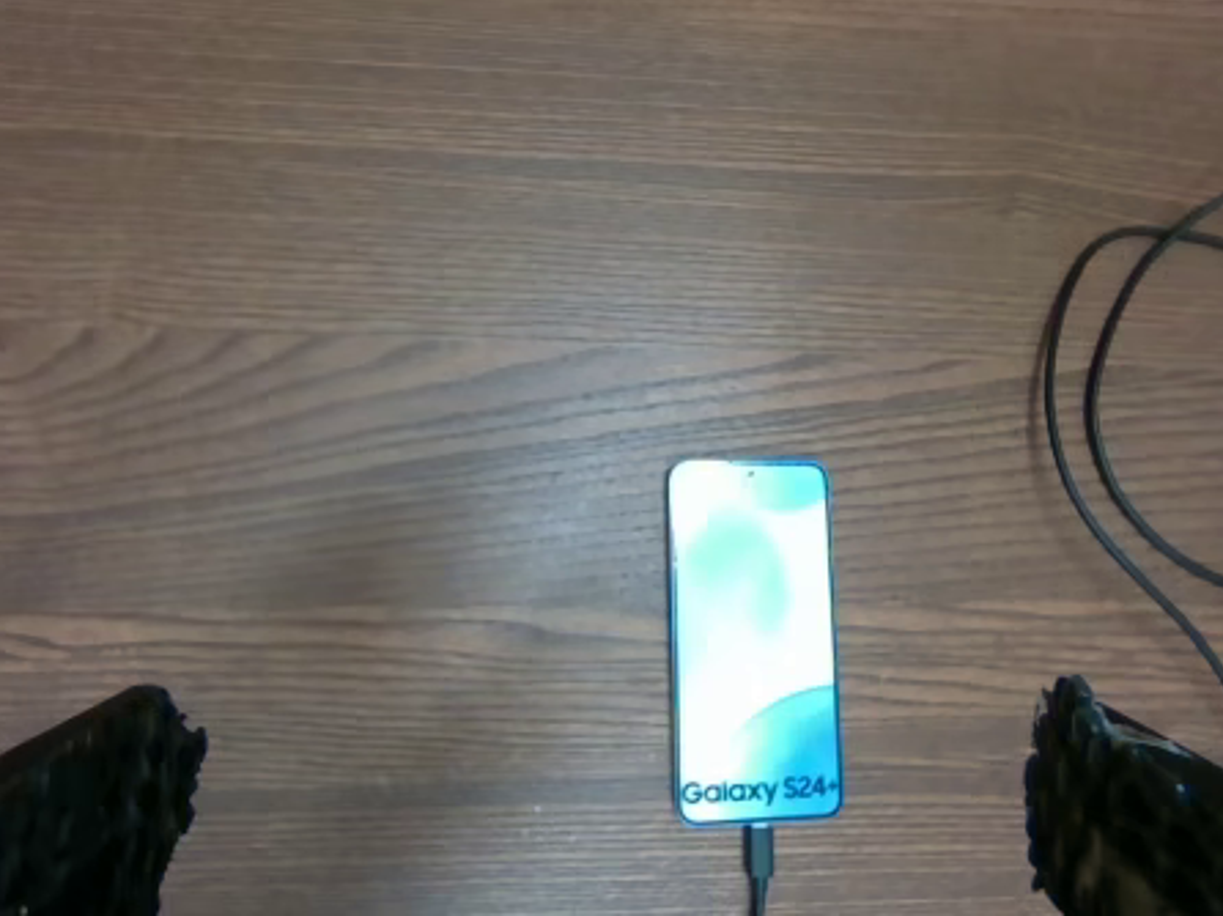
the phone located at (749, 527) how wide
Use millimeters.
The phone located at (749, 527): about 74 millimeters.
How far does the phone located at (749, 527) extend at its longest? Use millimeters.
It's 158 millimeters long.
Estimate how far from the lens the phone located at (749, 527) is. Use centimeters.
40.7 centimeters from the camera.
